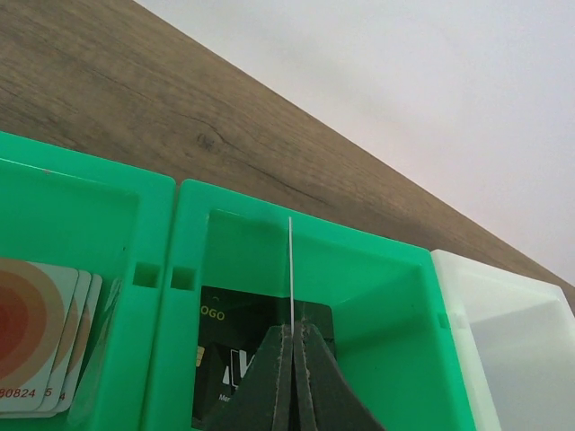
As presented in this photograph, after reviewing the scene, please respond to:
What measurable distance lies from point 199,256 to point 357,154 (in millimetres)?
235

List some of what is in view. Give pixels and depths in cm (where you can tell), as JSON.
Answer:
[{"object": "dark card", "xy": [219, 355], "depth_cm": 16.4}, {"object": "thin card", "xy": [291, 260]}]

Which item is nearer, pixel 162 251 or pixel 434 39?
pixel 162 251

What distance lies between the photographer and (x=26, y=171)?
102 millimetres

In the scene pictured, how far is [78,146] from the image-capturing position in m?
0.187

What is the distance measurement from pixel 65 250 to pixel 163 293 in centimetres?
6.9

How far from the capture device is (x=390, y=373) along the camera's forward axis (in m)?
0.163

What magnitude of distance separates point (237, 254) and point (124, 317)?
0.066 metres

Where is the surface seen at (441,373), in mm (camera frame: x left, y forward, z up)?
(-61, 141, -62)

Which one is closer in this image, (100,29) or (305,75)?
(100,29)

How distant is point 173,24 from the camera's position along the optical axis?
0.904ft

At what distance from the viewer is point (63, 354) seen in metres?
0.137

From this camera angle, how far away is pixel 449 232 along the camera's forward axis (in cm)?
34.1

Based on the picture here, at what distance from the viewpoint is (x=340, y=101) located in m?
0.304

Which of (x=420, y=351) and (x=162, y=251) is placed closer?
(x=162, y=251)

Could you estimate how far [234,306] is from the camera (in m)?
0.179

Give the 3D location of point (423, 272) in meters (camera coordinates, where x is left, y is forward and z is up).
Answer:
(-0.062, 0.165, -0.025)

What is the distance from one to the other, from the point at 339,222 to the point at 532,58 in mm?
179
